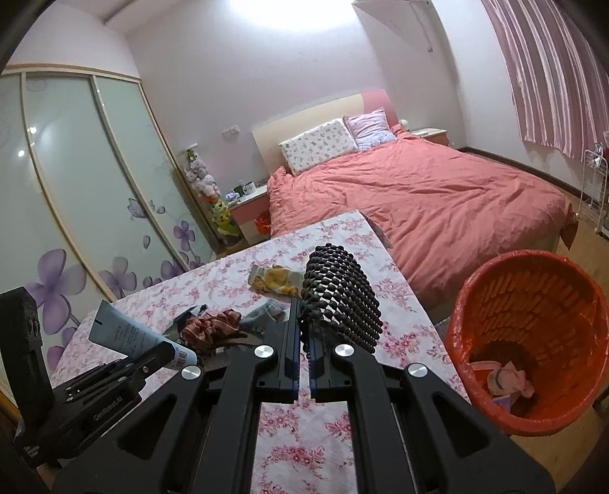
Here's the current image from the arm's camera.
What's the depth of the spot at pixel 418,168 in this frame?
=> about 50.2 inches
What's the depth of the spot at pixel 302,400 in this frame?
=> about 8.5 inches
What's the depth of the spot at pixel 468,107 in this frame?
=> about 77.0 inches
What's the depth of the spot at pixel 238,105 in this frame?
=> about 76.8 inches
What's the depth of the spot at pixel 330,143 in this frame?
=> about 78.4 inches
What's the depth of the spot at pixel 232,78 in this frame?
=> about 70.9 inches
